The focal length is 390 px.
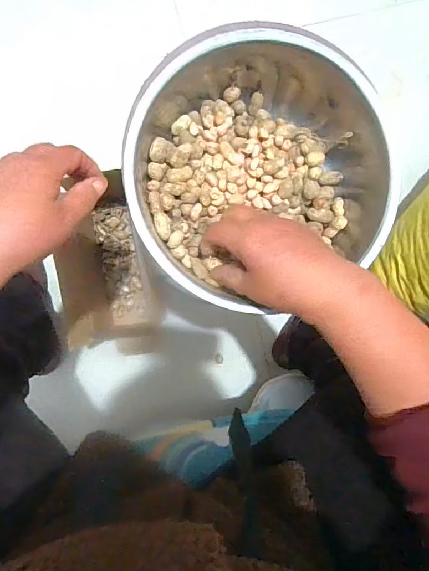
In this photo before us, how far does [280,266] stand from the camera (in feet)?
0.969

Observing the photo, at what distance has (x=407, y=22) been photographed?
0.770m

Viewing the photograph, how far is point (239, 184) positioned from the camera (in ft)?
1.277

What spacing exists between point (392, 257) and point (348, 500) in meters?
0.468

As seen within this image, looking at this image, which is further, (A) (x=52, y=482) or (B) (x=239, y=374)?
(B) (x=239, y=374)

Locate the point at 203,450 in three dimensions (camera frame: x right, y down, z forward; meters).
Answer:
(-0.014, 0.207, 0.493)

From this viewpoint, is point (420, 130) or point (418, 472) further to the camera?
point (420, 130)

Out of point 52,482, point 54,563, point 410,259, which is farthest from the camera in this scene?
point 410,259

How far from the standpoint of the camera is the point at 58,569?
18.2cm

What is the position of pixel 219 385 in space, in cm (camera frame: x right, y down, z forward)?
(0.9, 19.0, 74.6)

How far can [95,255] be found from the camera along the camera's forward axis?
0.693 meters

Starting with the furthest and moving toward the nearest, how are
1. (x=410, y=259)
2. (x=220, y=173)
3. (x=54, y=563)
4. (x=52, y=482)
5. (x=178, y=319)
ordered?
(x=178, y=319)
(x=410, y=259)
(x=220, y=173)
(x=52, y=482)
(x=54, y=563)

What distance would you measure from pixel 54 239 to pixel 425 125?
30.86 inches

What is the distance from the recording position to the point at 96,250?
2.271ft

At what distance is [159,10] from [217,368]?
673 millimetres

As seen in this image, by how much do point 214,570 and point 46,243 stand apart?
8.08 inches

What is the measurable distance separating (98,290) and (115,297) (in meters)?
0.032

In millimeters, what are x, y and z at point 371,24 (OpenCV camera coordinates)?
(297, -496, 752)

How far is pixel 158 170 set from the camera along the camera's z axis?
38.1 centimetres

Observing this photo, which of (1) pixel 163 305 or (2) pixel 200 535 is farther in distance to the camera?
(1) pixel 163 305

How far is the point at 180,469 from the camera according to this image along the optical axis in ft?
1.547

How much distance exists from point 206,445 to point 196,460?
0.079ft

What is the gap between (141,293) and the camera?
2.387ft
